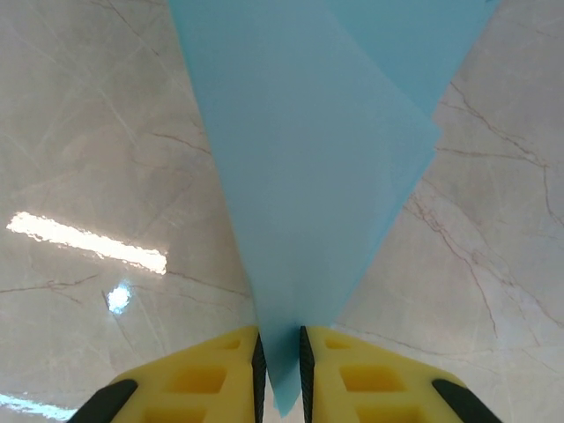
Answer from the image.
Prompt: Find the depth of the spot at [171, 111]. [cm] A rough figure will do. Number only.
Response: 9

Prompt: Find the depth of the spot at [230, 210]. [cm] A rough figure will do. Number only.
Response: 10

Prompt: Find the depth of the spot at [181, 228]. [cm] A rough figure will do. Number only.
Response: 10

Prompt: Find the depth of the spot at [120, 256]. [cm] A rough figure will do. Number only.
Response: 10

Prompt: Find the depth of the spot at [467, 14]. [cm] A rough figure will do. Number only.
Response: 9

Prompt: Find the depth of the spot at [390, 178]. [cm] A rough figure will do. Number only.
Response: 10

